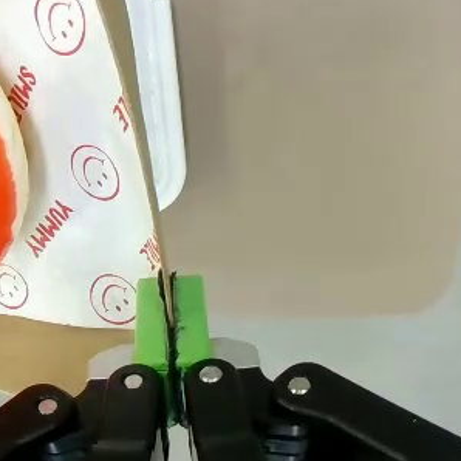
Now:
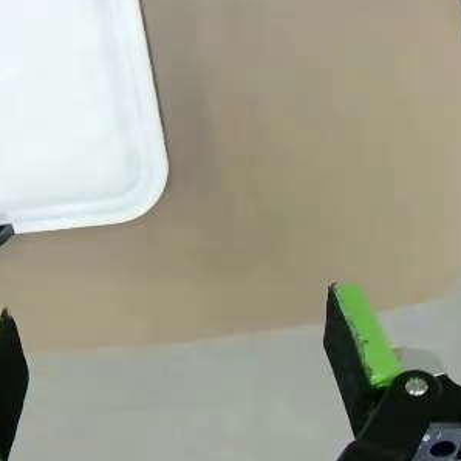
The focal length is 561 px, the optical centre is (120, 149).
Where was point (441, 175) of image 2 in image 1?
[435, 205]
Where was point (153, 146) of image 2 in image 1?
[174, 154]
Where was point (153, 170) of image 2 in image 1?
[173, 173]
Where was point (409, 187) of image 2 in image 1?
[403, 212]
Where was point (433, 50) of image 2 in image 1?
[443, 93]
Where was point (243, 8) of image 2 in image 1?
[268, 37]
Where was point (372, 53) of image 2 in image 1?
[383, 90]
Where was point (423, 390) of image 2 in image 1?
on the gripper
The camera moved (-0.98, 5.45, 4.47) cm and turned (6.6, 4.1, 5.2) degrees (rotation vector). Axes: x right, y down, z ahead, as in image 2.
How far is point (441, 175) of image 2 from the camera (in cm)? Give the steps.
Match in image 1: (435, 205)
Lens distortion: too large to triangulate
Estimated depth ≈ 39.9 cm
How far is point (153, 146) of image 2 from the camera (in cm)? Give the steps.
Match in image 1: (174, 154)
Lens distortion: small
With the camera's turn undone = (174, 154) rotated by (-6.6, -4.1, -5.2) degrees = (137, 216)
Shift in y = 216 - 146 = 70 px
Pixels from centre = 216 - 149 = 67 px
Depth = (focal length × move down - pixels from centre × move ahead) / shift = (561 × 5.45 - 67 × 4.47) / 70 = (3057.45 - 299.49) / 70 = 2757.96 / 70 = 39.4 cm
